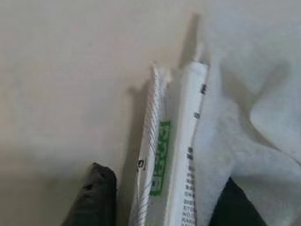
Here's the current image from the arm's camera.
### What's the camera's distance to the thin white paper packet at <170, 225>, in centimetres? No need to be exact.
About 8 cm

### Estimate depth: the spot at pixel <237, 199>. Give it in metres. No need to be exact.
About 0.08 m

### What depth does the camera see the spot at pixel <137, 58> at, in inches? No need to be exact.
About 4 in

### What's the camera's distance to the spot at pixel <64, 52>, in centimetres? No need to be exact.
About 11 cm

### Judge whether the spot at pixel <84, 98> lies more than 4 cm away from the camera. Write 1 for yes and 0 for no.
1

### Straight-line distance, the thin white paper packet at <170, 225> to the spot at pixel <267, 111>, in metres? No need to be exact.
About 0.04 m

